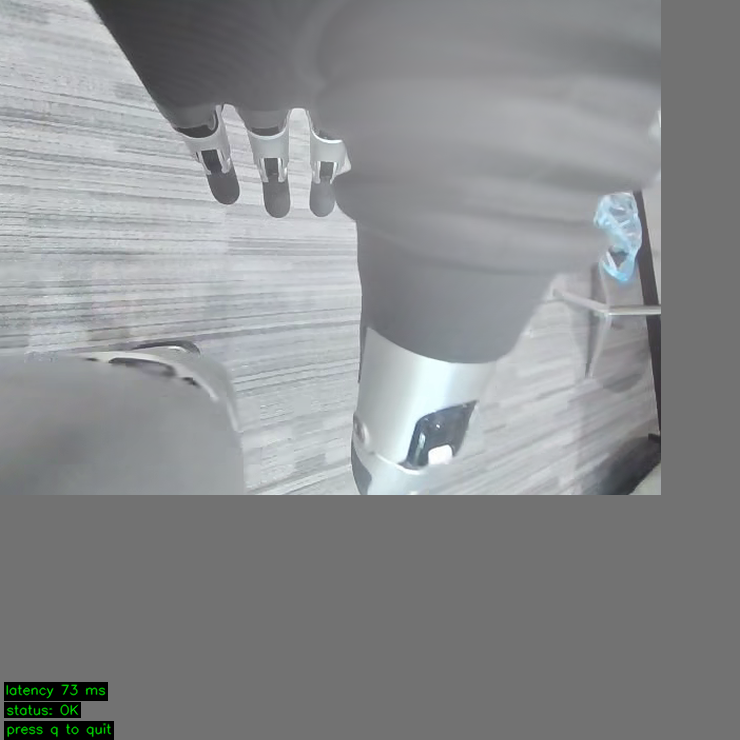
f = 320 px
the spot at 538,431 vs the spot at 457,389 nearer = the spot at 457,389
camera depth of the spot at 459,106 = 4.7 centimeters
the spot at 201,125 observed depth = 11.9 centimeters
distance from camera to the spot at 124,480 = 15.5 centimeters
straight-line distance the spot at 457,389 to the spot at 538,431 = 117.4 centimeters
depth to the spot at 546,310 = 105.0 centimeters
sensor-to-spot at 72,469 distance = 14.4 centimeters
